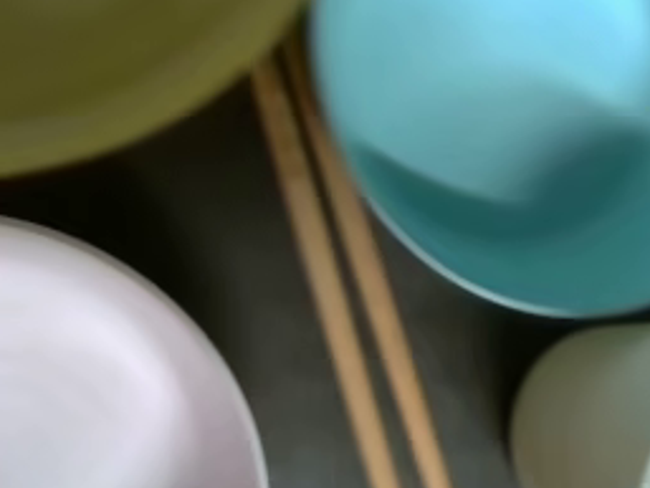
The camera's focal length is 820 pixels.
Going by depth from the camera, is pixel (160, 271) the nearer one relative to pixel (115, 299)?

no

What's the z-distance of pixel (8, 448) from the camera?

19.4 centimetres

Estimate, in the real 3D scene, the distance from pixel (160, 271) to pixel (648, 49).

14.1 centimetres

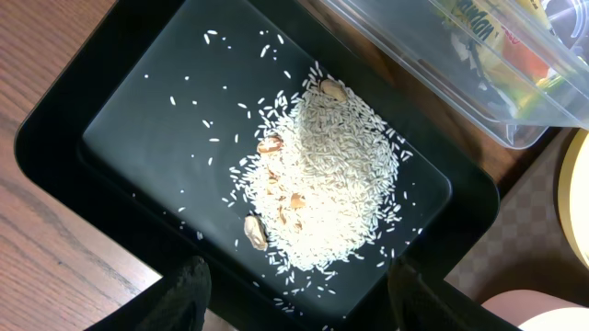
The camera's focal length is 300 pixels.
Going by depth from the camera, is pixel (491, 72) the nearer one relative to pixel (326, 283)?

yes

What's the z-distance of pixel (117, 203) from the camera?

21.5 centimetres

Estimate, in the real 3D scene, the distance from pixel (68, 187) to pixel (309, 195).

16.2 centimetres

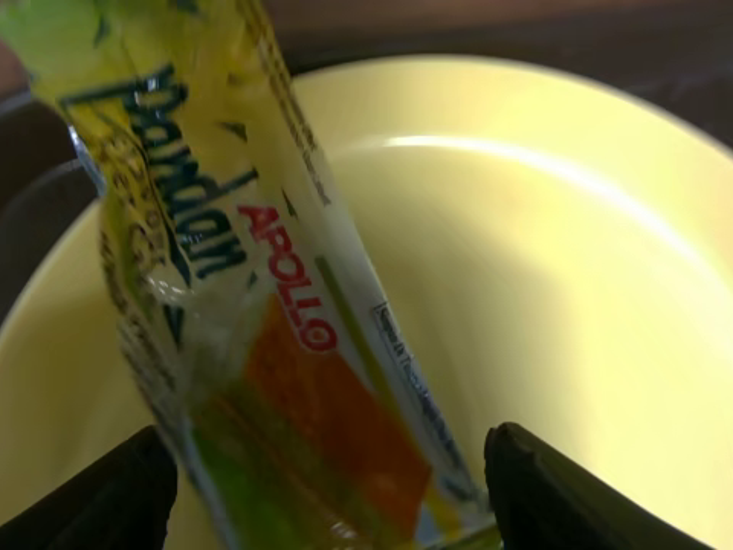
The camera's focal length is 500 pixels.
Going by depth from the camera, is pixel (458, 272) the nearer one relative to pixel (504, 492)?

no

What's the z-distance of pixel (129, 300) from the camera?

8.6 centimetres

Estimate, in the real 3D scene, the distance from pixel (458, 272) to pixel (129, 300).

7.2 centimetres

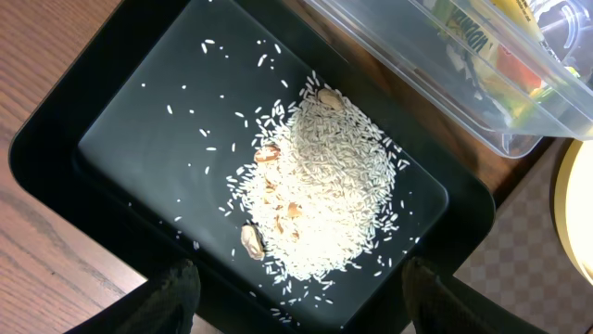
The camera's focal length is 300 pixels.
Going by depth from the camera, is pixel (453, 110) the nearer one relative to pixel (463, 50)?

no

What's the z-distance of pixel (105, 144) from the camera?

21.8 centimetres

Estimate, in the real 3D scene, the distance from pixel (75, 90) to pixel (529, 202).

34.0 centimetres

